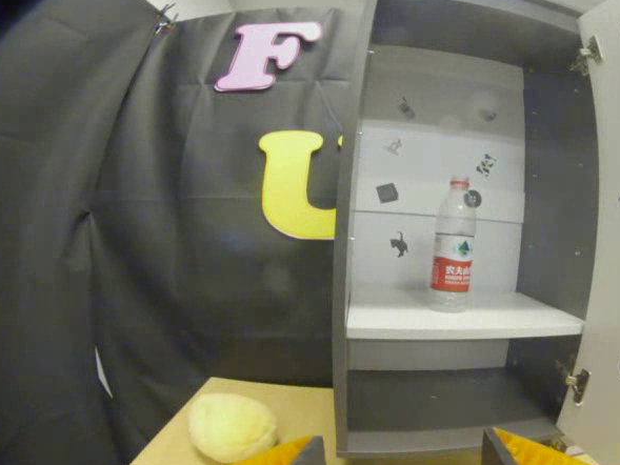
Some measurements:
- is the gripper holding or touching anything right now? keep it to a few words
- nothing, it's empty
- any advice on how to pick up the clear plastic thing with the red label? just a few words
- grip gently around the middle, keep it upright
- Please tell me the depth of the bottle at (454,244) as seen from the camera.
- 18.5 inches
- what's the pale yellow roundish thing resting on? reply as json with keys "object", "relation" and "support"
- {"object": "pale yellow roundish thing", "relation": "on", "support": "light wooden surface"}
